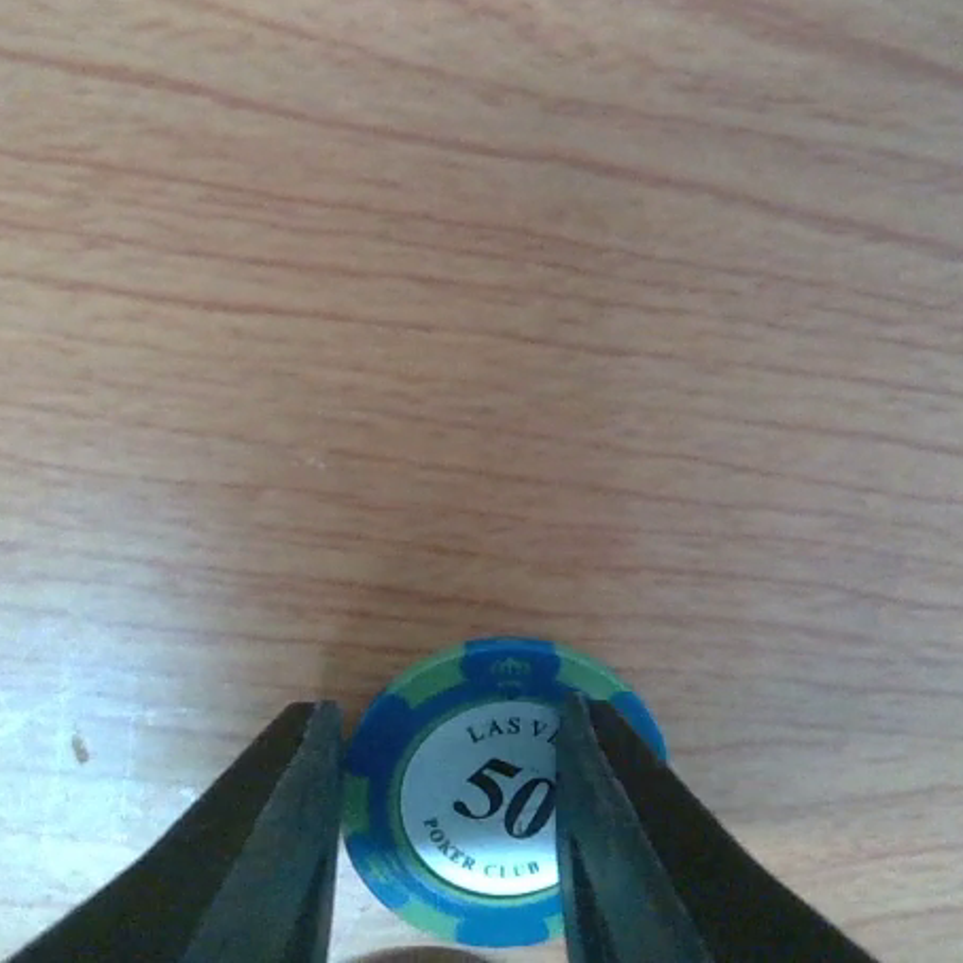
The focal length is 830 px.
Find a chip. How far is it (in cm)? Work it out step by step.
Position in the image: (448, 766)
Edge pixels: (407, 919), (563, 647)
Apparent size = √((563 − 407)² + (919 − 647)²) = 314 px
Real size ≈ 3.7 cm
Depth = focal length × real size ÷ apparent size = 830 × 3.7 ÷ 314 = 9.8 cm
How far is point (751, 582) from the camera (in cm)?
9.8
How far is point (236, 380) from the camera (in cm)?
9.1
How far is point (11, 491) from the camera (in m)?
0.093
